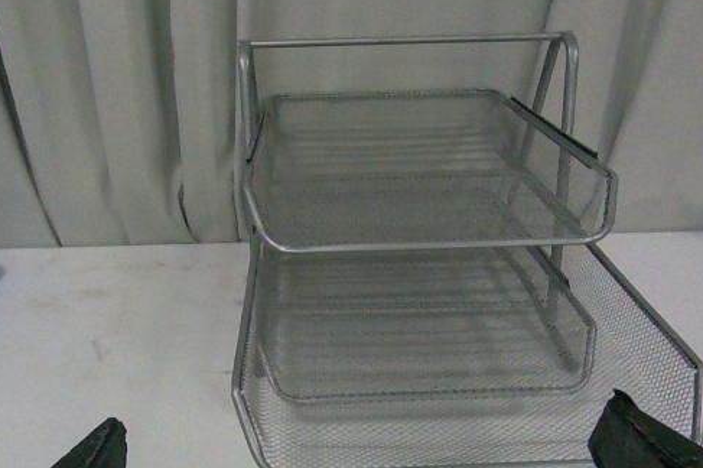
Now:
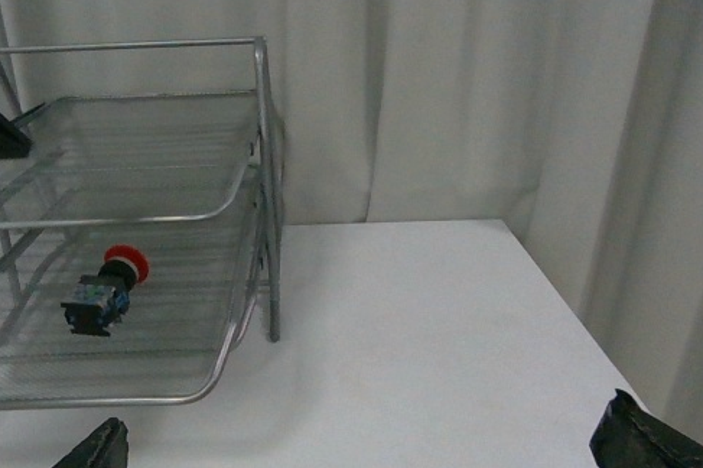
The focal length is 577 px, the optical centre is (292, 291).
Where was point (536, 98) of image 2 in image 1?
hidden
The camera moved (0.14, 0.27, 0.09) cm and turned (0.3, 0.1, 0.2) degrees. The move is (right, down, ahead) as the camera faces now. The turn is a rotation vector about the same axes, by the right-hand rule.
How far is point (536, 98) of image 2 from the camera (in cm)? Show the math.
Same point in image 1: hidden, so can't triangulate
Estimated depth ≈ 68.3 cm
